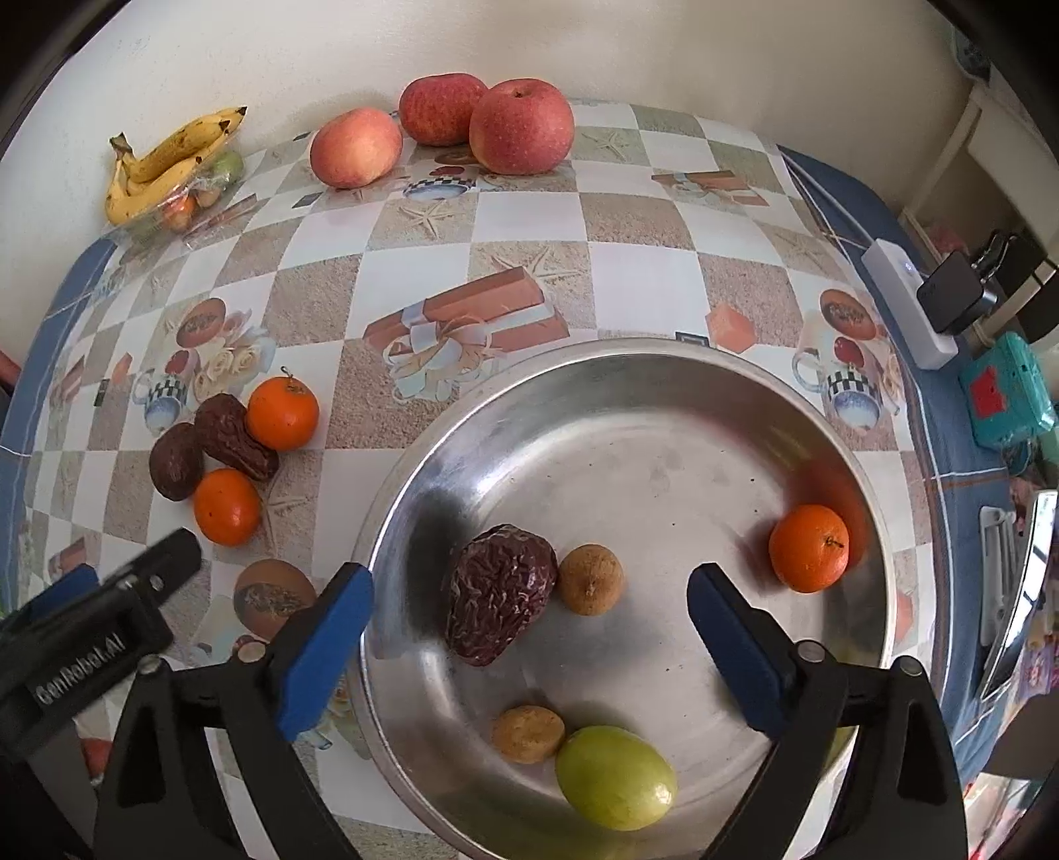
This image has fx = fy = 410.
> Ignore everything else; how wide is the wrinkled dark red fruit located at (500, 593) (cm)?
Approx. 3.3 cm
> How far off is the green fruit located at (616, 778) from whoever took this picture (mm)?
Approx. 99 mm
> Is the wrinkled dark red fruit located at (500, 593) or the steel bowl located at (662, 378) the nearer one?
The wrinkled dark red fruit
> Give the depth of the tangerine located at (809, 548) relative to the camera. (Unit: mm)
Approx. 129 mm
